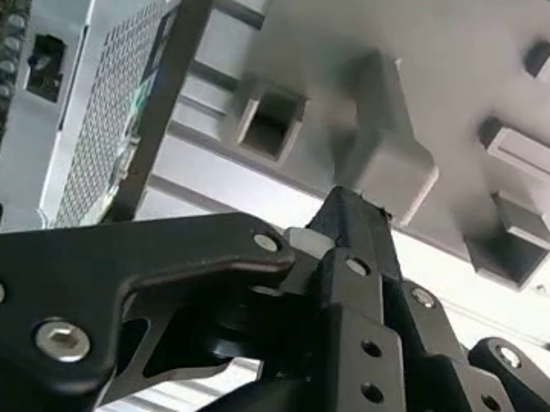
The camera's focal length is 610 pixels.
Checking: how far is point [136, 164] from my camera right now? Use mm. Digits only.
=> 367
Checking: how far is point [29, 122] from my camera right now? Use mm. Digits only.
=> 198
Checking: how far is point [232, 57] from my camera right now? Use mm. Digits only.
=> 354
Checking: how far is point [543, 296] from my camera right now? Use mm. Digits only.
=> 410
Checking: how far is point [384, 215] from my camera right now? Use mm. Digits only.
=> 167
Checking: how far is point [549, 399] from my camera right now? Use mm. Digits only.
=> 108
